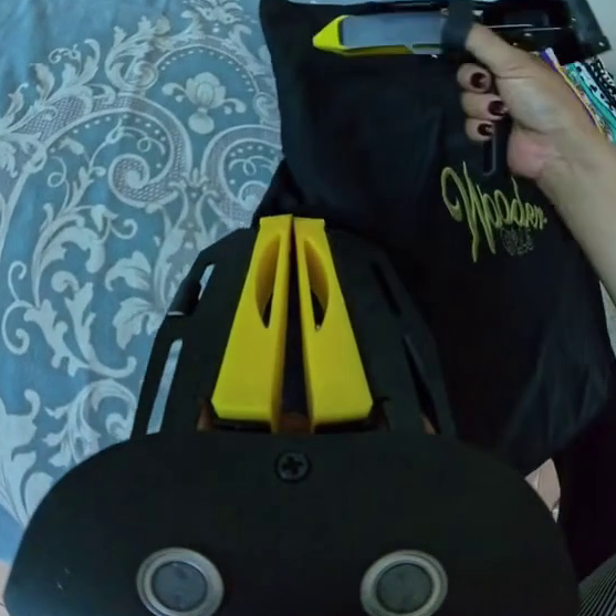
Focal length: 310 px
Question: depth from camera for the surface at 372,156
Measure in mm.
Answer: 305 mm

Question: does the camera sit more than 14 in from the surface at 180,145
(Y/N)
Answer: N

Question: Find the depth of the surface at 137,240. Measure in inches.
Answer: 8.4 in

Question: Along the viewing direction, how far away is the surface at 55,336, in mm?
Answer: 181 mm

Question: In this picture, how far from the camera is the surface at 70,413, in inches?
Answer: 7.1 in

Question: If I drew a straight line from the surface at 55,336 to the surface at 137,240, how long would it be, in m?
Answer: 0.097 m

